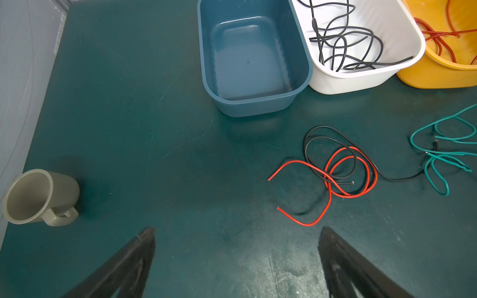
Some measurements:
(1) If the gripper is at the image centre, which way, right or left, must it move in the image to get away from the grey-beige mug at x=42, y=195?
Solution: right
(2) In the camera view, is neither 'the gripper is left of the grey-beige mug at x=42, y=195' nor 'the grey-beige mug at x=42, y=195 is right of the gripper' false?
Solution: no
